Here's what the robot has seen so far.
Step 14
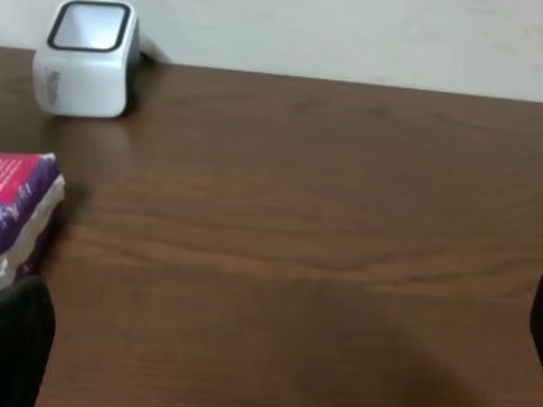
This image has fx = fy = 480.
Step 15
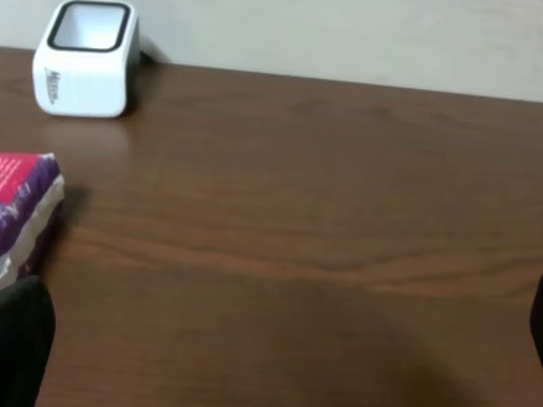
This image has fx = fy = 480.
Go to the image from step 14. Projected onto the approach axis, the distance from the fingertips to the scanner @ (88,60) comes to 36.8 cm.
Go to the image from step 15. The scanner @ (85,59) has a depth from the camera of 44.8 cm.
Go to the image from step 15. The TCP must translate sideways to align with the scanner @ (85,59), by 19.2 cm to the left.
